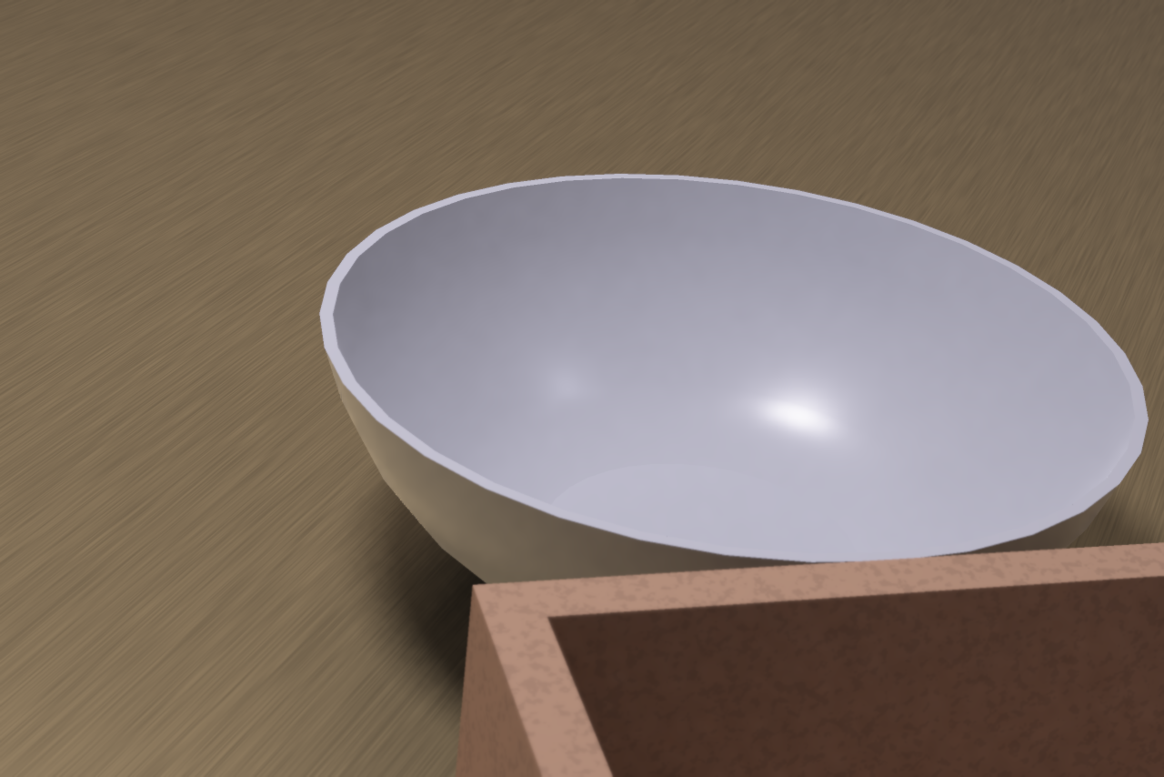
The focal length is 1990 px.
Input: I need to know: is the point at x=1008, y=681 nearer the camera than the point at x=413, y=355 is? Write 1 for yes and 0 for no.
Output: 1
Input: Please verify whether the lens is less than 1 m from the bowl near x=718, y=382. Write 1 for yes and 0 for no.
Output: 1
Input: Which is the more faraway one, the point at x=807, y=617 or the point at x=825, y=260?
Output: point at x=825, y=260
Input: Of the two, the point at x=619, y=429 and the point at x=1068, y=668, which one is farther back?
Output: point at x=619, y=429
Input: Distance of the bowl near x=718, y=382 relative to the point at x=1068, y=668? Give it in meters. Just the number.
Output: 0.188
